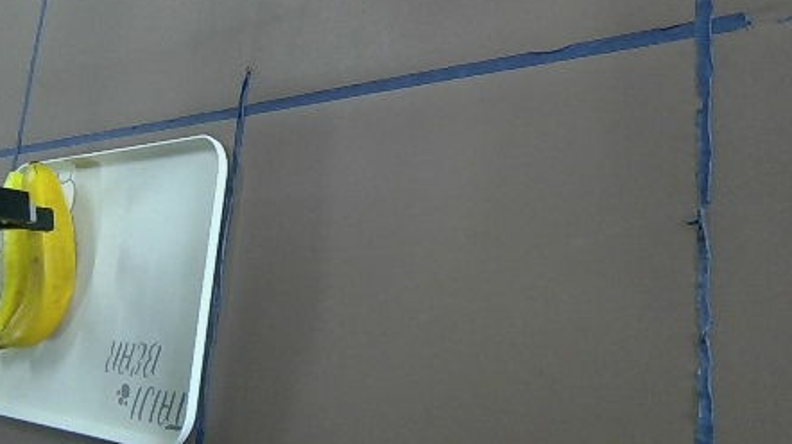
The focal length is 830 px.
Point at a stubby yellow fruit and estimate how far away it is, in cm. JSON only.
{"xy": [38, 258], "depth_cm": 81.7}
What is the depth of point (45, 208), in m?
0.796
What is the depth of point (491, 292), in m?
0.520
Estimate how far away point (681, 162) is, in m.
0.461
